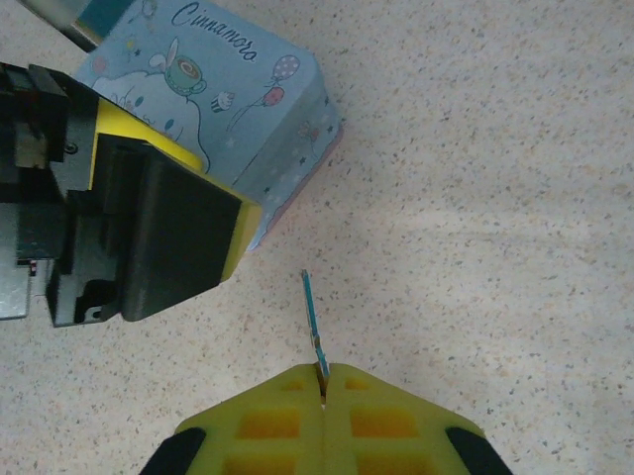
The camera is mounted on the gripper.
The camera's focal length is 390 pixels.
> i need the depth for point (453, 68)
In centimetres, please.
Around 27.8 centimetres.
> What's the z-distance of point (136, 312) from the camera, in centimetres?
That's 13.4 centimetres.
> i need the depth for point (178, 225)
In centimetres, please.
It's about 12.9 centimetres away.
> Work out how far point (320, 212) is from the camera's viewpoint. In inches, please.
Around 11.1 inches.
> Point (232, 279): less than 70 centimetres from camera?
Yes.
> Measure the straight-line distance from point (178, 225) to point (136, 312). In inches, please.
That's roughly 1.4 inches.
